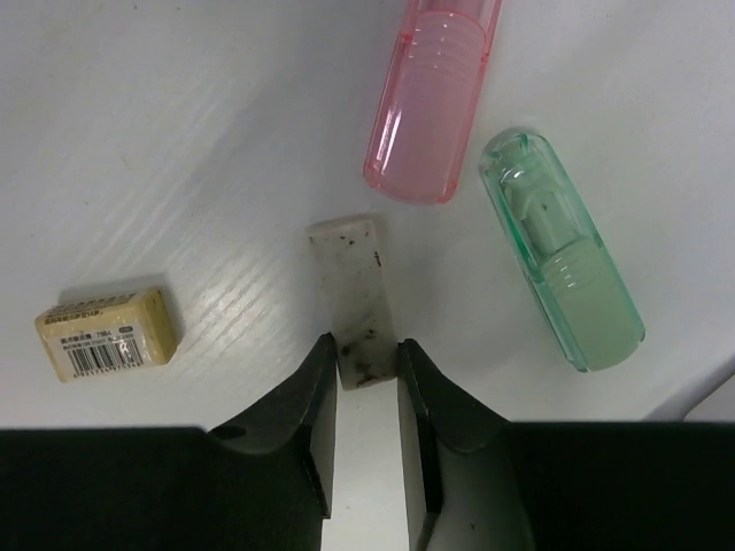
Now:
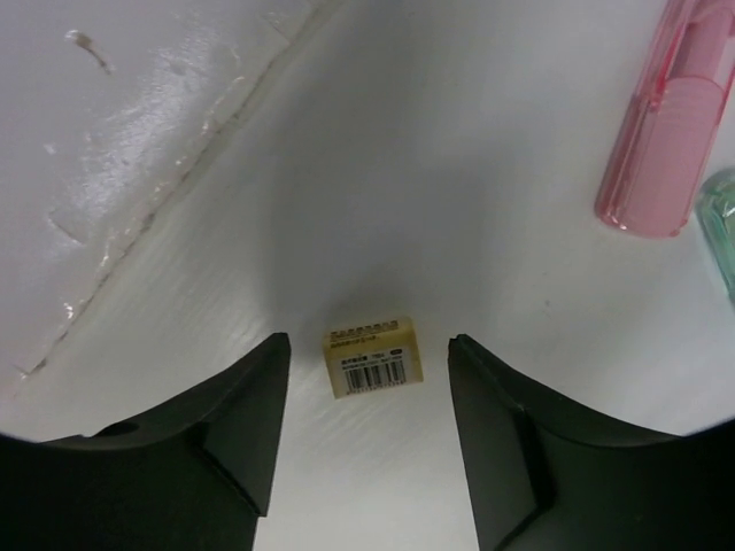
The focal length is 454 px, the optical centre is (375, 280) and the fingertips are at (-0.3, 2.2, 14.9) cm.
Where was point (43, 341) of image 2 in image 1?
out of view
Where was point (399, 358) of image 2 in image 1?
[131, 337]
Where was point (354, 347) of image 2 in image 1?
[73, 323]
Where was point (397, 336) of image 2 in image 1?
[126, 312]
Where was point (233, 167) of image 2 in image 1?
out of view
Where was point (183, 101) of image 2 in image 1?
out of view
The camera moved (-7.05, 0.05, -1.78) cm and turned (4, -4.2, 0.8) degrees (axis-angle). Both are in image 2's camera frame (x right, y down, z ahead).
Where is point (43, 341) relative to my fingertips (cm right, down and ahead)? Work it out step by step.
Match in image 1: out of view, so can't triangulate
Estimated depth ≈ 15.5 cm
Right of the camera ≈ -11.5 cm
Down from the camera ≈ 2.1 cm
From the fingertips = (right, down, depth) − fingertips = (-11.5, 2.1, 15.5) − (-0.3, 2.2, 14.9) = (-11.2, -0.1, 0.6) cm
Would closing now pinch that exact spot? no
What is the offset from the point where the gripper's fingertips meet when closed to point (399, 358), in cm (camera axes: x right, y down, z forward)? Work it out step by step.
Match in image 1: (131, 337)
Lens distortion: small
With the camera's turn undone = (131, 337) rotated by (-4, 4.2, -0.8) degrees = (171, 370)
Shift in x = 171 − 399 = -228 px
Pixels from centre = 171 − 375 = -204 px
Depth = (focal length × move right − pixels from centre × move ahead) ÷ shift = (454 × (-7.05) − (-204) × (-1.78)) ÷ (-228) = (-3200.7 − 363.12) ÷ (-228) = -3563.82 ÷ (-228) = 15.6 cm
Right of the camera = (x − centre x) × depth ÷ focal length = (399 − 375) × 15.6 ÷ 454 = 0.8 cm
Down from the camera = (y − centre y) × depth ÷ focal length = (358 − 280) × 15.6 ÷ 454 = 2.7 cm
From the fingertips = (right, down, depth) − fingertips = (0.8, 2.7, 15.6) − (-0.3, 2.2, 14.9) = (1.1, 0.5, 0.7) cm
Would closing now pinch that exact spot? yes
